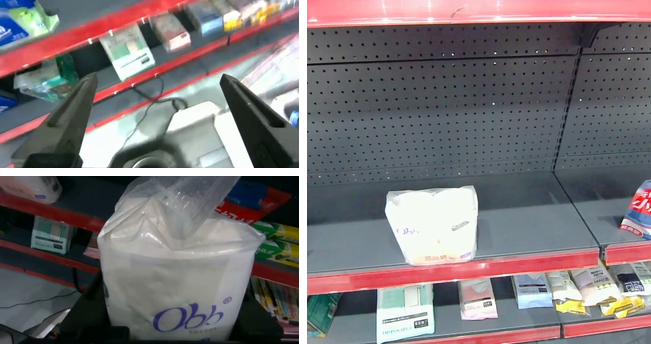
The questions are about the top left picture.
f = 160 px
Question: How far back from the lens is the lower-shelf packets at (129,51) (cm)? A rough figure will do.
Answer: Close to 68 centimeters.

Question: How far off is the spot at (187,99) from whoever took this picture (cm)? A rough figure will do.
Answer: It's roughly 121 centimeters from the lens.

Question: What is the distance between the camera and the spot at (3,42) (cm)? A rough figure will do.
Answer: The spot at (3,42) sits about 29 centimeters away.

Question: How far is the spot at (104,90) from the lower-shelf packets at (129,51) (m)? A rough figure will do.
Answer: The distance is about 0.19 meters.

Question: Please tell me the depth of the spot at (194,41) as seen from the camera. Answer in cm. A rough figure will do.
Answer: The camera is 79 centimeters from the spot at (194,41).

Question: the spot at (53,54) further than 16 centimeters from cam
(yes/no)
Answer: yes

